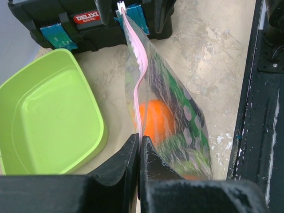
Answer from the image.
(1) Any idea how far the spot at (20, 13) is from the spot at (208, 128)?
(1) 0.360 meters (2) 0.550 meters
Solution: (2)
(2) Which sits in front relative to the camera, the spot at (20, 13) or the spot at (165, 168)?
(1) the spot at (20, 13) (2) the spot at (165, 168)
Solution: (2)
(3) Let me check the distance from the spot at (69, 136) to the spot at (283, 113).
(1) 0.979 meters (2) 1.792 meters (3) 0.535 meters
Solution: (3)
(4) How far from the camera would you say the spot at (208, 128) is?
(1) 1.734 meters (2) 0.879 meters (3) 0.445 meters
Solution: (3)
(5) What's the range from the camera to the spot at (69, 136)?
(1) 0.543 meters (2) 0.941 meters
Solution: (1)
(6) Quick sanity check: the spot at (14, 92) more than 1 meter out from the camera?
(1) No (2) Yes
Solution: (1)
